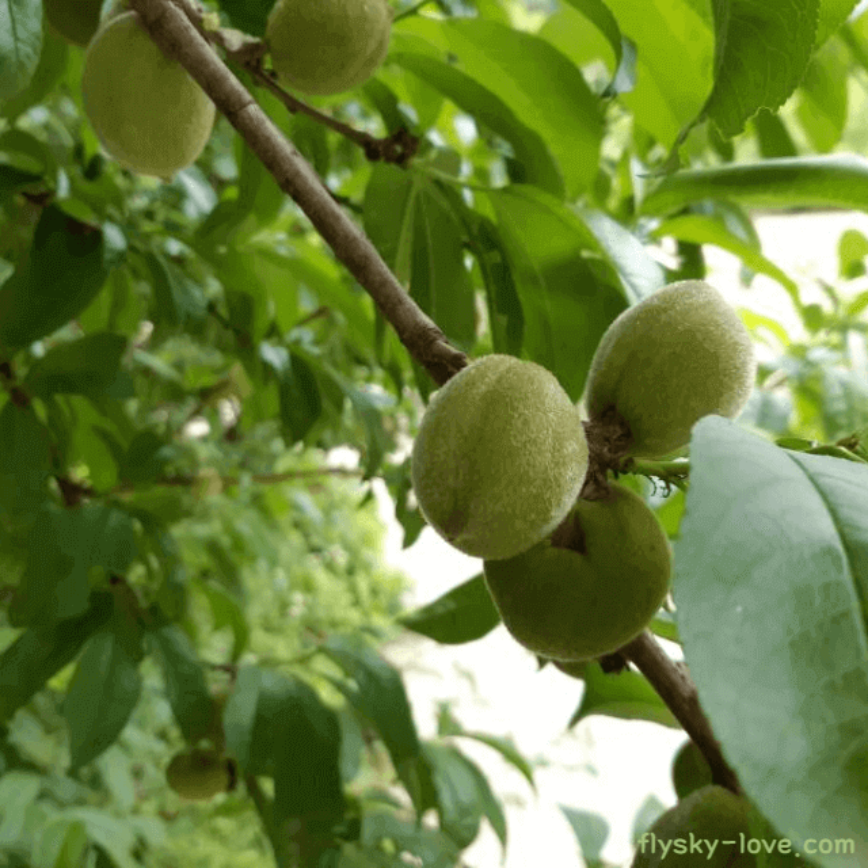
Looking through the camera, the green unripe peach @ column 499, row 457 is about 0.241 m away.
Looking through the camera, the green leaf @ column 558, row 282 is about 0.349 m away.
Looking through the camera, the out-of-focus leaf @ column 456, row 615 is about 0.355 m away.
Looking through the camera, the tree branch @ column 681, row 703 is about 0.269 m away.
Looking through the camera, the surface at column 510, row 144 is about 0.370 m away.
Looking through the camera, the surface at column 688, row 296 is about 0.266 m away.
